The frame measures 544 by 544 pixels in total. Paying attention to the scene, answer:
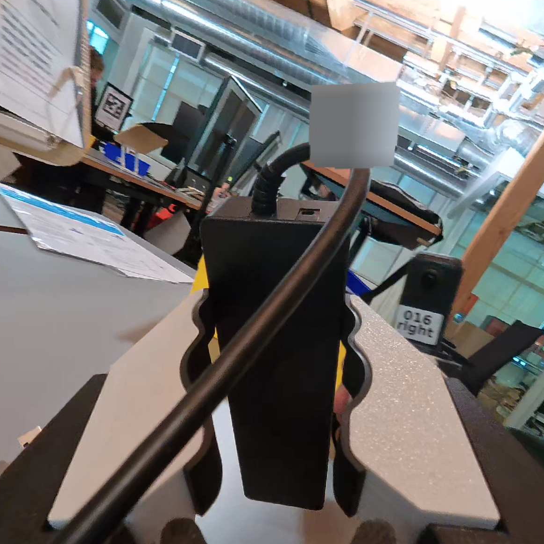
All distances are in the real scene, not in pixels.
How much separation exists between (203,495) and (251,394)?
7.0 centimetres

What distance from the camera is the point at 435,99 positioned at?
174.53 inches

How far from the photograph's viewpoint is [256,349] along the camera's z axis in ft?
0.229

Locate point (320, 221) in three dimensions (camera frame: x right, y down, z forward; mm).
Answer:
(15, -14, 116)

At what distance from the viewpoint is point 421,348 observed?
33.0cm

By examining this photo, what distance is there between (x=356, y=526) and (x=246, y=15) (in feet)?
19.373

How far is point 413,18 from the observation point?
171.39 inches

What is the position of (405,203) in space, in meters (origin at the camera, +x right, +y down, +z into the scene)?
(0.629, -0.297, 1.798)

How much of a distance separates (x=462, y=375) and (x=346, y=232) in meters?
2.086

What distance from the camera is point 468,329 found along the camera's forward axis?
4549mm

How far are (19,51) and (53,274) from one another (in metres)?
0.216

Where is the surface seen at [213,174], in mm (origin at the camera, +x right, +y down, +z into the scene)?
(-210, -342, 1474)

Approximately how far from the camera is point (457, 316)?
4.859 meters

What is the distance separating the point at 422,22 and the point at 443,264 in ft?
16.125

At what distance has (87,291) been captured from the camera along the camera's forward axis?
45.3cm

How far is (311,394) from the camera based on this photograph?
133 mm

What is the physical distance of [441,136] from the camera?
16.859ft

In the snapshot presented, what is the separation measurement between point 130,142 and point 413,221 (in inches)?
77.80
